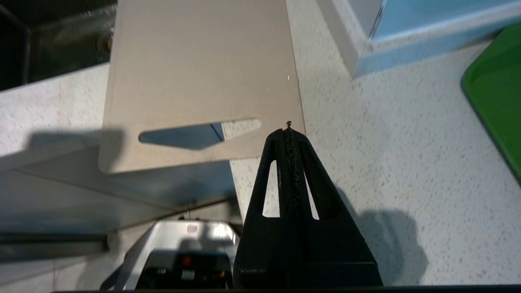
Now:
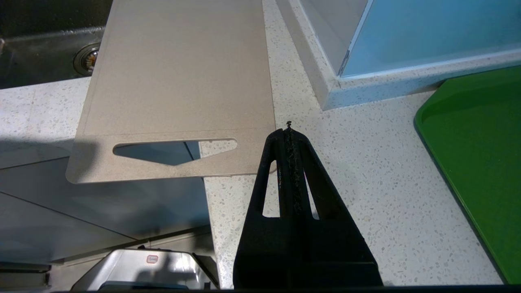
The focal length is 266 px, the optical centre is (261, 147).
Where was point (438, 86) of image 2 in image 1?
[494, 36]
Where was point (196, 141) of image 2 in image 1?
[219, 123]
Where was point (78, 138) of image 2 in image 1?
[105, 128]
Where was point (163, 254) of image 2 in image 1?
[202, 223]
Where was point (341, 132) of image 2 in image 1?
[374, 102]
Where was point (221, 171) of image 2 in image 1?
[246, 153]
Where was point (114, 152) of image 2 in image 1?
[139, 139]
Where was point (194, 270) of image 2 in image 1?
[231, 237]
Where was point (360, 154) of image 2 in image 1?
[396, 126]
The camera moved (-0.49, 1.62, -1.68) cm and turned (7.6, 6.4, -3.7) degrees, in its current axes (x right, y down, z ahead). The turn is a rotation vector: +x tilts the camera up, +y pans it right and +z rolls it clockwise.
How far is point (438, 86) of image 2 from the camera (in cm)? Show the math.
Same point in image 1: (494, 36)
Lens distortion: small
Without the rotation = (494, 36) rotated by (-7.6, -6.4, 3.7) degrees = (443, 95)
Parallax in y = 95 − 86 = 9 px, too small to triangulate
Estimated depth ≈ 35.8 cm
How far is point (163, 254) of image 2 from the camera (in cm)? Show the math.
Same point in image 1: (202, 223)
Lens distortion: small
Without the rotation = (202, 223) rotated by (-7.6, -6.4, 3.7) degrees = (160, 261)
Parallax in y = 261 − 254 = 7 px, too small to triangulate
Estimated depth ≈ 81.5 cm
